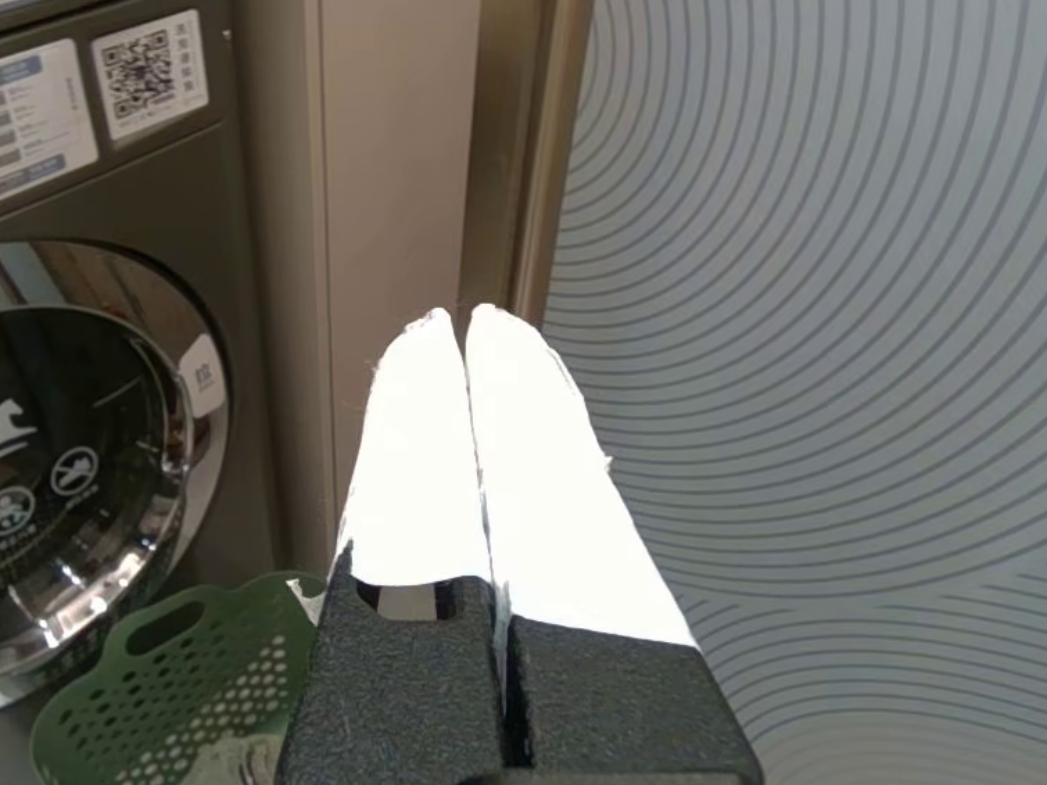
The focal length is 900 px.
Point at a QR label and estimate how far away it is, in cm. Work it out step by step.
Position in the image: (153, 54)
Endpoints: (139, 27), (168, 120)
Span in pixels = √((168 - 139)² + (120 - 27)²) = 97 px
Physical span ≈ 7.8 cm
Depth = focal length × physical span / span in pixels = 900 × 7.8 / 97 = 72.4 cm
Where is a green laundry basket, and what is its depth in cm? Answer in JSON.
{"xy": [190, 685], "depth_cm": 110.0}
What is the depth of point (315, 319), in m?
1.023
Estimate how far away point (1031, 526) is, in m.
0.472
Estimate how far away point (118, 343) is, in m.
0.865
